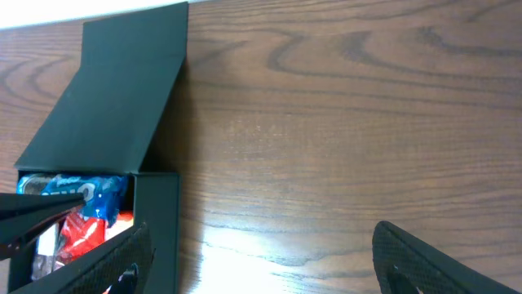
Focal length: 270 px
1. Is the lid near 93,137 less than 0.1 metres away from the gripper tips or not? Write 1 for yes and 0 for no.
0
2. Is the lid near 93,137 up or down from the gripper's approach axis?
down
